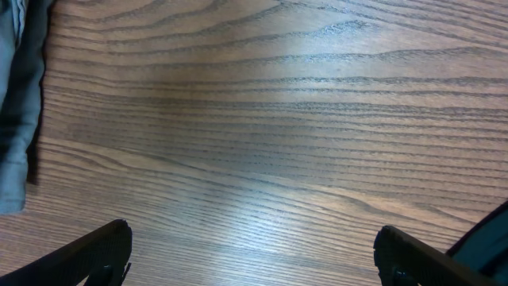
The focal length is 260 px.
[request] From the jaws, how far left or right is the grey garment at (14, 22)?
1. right 12.3cm
2. left 12.3cm
[reply] 2
[request] Teleop check: in the wrist view, should I jog up or down to line up with the grey garment at (14, 22), and how far?
1. up 7.0cm
2. down 7.0cm
[reply] 1
[request] How far must the jaws travel forward to reach the level of the grey garment at (14, 22)?
1. 7.4cm
2. 26.1cm
3. 13.9cm
[reply] 1
